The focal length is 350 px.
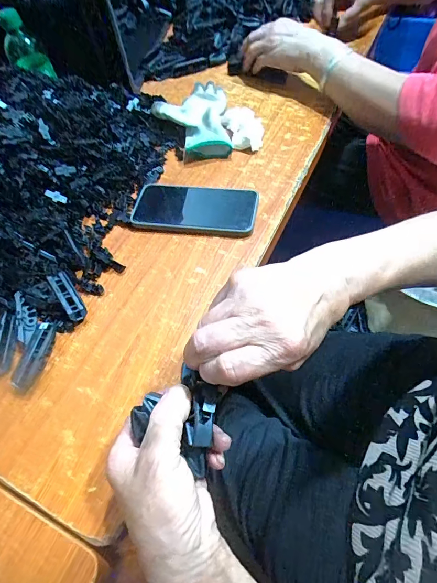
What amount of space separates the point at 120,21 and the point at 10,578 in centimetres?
99.8

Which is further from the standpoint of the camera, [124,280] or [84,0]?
[84,0]

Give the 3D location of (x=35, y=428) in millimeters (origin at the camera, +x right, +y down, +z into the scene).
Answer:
(-178, 133, 337)

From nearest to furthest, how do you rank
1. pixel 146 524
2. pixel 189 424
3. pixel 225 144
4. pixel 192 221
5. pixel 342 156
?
pixel 146 524 → pixel 189 424 → pixel 192 221 → pixel 225 144 → pixel 342 156

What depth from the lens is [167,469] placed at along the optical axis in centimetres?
22.7

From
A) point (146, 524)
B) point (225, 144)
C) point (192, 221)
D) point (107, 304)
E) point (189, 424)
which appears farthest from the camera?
point (225, 144)

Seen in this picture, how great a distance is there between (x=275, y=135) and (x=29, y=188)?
36.9 centimetres

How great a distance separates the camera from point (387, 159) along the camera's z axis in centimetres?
69.2

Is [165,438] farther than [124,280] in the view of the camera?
No

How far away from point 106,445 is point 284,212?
0.344 metres

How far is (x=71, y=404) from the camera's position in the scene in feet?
1.135

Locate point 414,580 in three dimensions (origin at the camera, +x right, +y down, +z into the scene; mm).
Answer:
(119, 175, 210)

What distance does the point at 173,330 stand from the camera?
14.90 inches

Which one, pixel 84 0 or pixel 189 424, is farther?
pixel 84 0

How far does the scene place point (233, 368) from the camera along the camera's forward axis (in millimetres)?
223

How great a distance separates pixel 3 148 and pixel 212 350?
1.291 feet

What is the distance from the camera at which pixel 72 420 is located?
337 mm

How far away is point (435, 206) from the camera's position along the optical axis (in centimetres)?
72.5

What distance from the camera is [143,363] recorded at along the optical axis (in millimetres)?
360

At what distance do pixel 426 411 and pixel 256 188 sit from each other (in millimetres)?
335

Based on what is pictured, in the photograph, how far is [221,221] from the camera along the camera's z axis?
451 millimetres

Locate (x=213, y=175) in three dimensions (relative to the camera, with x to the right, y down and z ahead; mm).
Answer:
(-7, -172, 514)

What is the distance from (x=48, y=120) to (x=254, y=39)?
39.1 centimetres
